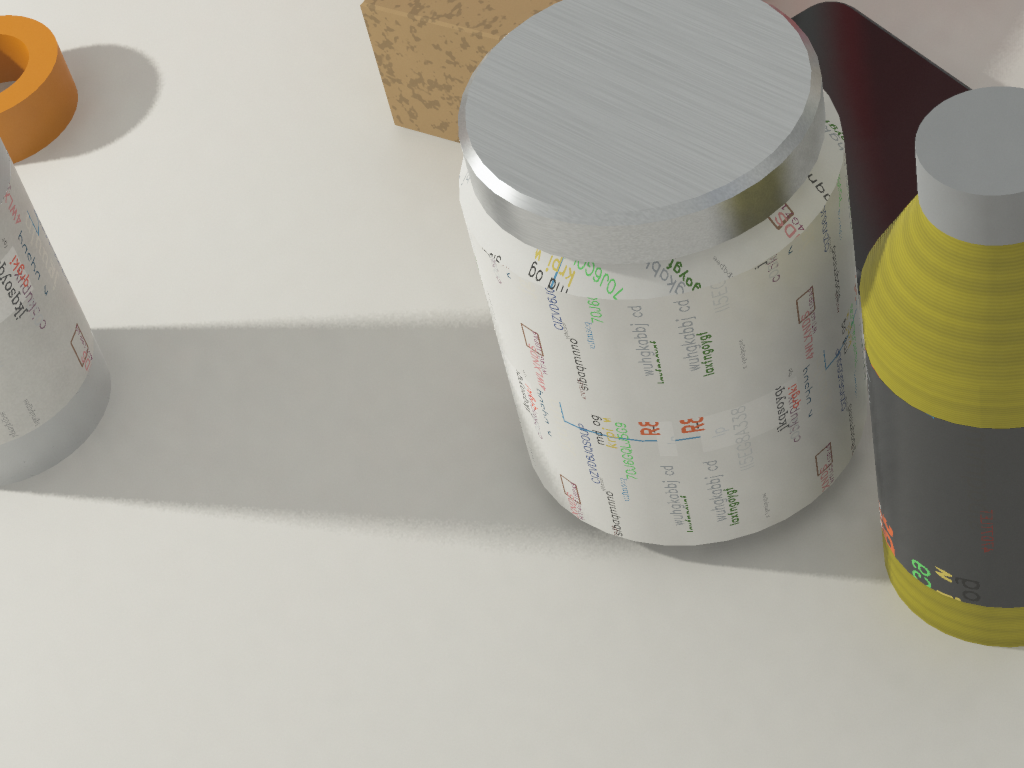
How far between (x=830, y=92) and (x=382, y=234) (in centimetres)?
13.0

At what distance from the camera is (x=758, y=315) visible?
46.3cm

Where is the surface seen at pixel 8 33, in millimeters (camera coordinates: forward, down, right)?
(674, -107, -154)

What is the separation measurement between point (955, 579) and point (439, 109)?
224mm

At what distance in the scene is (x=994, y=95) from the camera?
0.42 meters

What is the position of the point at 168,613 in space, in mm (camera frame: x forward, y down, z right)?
(536, 56, -84)

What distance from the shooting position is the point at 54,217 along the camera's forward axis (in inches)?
25.28

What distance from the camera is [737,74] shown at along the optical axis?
1.519 feet

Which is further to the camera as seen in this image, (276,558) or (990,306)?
(276,558)

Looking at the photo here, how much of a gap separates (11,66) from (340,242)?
14.2 cm

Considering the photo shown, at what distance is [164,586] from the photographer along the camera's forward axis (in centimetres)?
54.2

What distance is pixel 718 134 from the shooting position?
17.78 inches

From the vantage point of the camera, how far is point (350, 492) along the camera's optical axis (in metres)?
0.55

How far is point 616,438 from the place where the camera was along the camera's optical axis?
1.606 feet

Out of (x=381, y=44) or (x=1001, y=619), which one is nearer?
(x=1001, y=619)

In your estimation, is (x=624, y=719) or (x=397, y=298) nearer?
(x=624, y=719)

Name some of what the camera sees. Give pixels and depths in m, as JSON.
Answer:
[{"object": "jar", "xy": [668, 262], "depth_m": 0.451}]
